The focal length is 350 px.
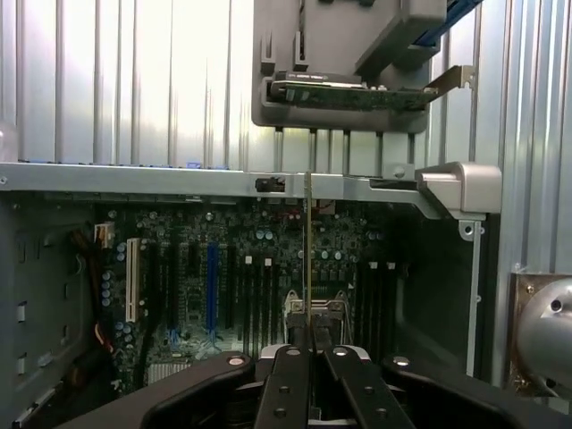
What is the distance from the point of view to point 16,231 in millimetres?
238

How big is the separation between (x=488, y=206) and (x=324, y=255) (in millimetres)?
175

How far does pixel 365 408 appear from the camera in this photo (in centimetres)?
7.6

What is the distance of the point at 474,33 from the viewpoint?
42.7 cm

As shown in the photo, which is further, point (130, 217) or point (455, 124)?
point (455, 124)

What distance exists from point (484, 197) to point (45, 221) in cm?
33.3

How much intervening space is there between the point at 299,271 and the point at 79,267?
218 millimetres

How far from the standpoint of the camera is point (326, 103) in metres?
0.367

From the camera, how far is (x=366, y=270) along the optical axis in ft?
1.301

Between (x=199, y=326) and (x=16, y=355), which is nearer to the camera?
(x=16, y=355)

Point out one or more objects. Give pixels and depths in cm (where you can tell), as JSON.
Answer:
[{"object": "ram", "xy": [309, 258]}, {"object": "motherboard", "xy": [232, 268], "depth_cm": 38.1}]

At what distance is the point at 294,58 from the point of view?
378mm

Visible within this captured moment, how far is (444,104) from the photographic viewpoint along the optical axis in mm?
426

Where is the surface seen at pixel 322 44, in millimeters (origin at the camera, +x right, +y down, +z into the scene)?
(42, -198, 396)

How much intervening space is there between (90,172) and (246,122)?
8.20 inches

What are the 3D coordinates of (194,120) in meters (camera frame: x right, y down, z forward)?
(-0.101, -0.110, 0.390)

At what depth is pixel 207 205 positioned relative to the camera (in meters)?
0.379

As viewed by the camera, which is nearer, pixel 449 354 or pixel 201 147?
pixel 449 354
